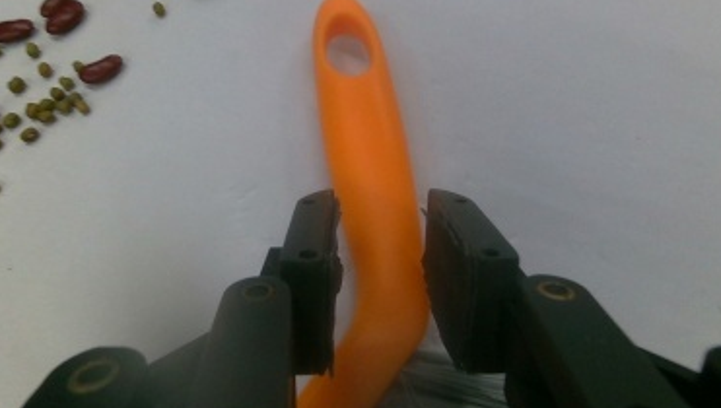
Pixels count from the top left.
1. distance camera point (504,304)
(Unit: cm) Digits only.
7.3
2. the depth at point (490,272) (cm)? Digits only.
7.2
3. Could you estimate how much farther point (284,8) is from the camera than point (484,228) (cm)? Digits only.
7.5
